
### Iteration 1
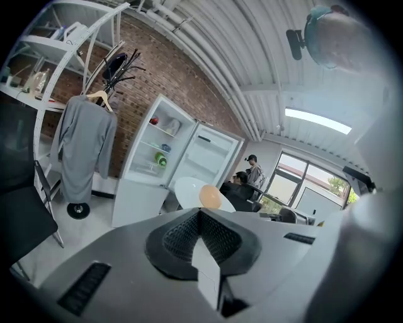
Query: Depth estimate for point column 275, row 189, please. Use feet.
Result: About 8.3 ft.
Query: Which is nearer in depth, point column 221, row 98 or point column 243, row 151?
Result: It's point column 221, row 98.
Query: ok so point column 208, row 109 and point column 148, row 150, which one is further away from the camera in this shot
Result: Point column 208, row 109 is the farther one.

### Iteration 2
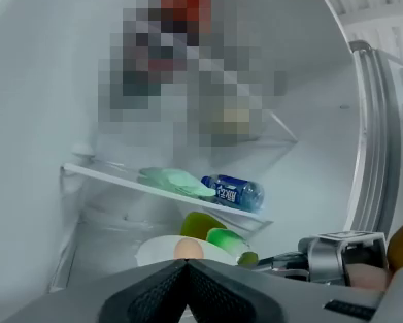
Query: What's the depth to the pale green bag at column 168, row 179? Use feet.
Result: I'd say 0.8 ft.
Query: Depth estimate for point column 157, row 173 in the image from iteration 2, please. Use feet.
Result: 0.9 ft.
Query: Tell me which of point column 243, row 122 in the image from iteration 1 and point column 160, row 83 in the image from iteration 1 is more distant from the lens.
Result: Point column 243, row 122 in the image from iteration 1.
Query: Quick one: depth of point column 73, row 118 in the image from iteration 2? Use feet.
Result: Point column 73, row 118 in the image from iteration 2 sits about 0.4 ft away.
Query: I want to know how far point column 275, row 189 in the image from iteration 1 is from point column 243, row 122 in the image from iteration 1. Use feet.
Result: It's about 7.7 ft.
